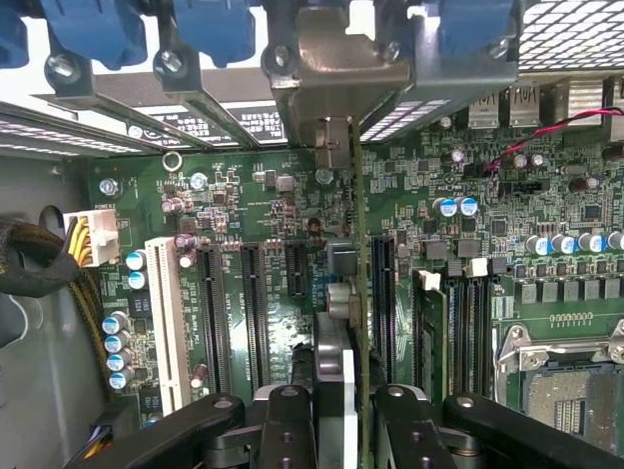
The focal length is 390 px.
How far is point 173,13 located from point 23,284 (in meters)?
0.106

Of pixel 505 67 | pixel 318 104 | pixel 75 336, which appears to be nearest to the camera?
pixel 505 67

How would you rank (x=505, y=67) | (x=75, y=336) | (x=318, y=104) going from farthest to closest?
(x=75, y=336), (x=318, y=104), (x=505, y=67)

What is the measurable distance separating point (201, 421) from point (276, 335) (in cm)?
10.0

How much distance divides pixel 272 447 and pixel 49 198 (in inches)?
5.73

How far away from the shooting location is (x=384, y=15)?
0.237 ft

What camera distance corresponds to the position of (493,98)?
0.545 ft

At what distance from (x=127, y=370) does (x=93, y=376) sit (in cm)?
1.6

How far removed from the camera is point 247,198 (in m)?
0.184

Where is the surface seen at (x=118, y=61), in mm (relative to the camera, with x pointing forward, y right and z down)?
(67, -33, -29)

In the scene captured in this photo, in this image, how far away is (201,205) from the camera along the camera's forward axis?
0.184 metres

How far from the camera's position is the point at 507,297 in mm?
193

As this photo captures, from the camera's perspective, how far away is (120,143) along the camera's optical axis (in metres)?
0.145

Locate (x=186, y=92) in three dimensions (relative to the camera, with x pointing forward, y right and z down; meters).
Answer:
(0.077, -0.025, -0.028)

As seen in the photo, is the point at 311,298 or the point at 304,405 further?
the point at 311,298

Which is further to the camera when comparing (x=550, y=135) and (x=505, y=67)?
(x=550, y=135)

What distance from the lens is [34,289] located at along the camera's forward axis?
0.130 m

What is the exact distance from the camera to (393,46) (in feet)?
0.240

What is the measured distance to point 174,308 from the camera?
181 mm

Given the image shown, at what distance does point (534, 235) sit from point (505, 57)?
140mm

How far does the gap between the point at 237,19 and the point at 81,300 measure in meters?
0.161

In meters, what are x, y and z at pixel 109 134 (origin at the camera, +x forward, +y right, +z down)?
(0.125, -0.065, -0.032)

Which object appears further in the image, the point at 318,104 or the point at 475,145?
the point at 475,145
